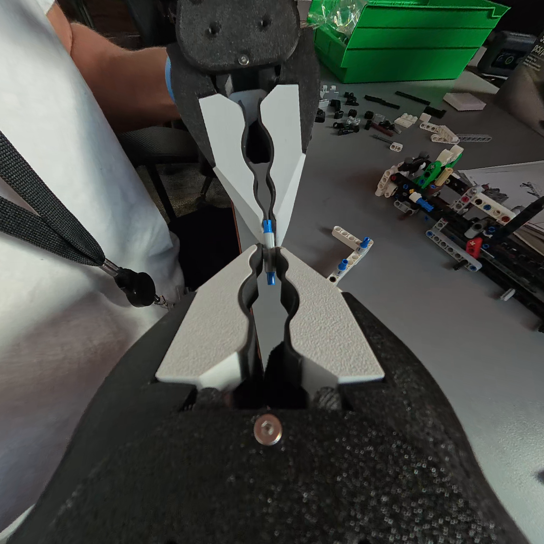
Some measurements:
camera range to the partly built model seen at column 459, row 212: 211 millimeters
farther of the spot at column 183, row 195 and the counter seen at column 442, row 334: the spot at column 183, row 195
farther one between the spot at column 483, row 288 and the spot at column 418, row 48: the spot at column 418, row 48
